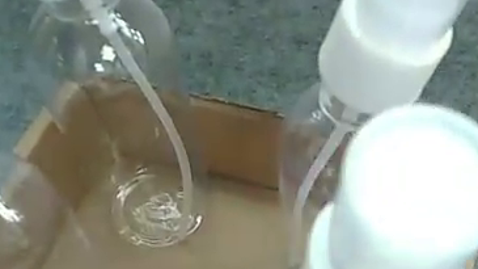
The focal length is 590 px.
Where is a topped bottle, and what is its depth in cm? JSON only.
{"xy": [388, 37], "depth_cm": 10.6}
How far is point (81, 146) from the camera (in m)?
0.222
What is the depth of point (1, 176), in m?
0.123
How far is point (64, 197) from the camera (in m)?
0.220
